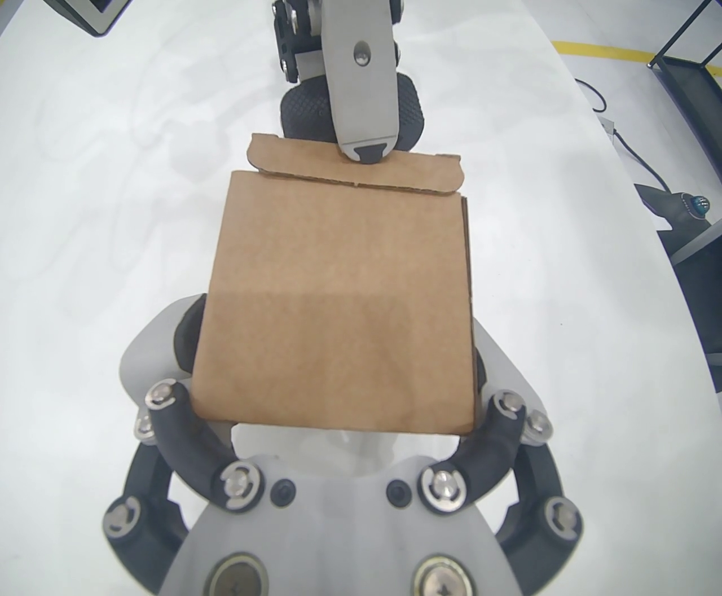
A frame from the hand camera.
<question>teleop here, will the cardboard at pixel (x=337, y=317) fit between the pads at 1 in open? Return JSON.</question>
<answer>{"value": false}</answer>
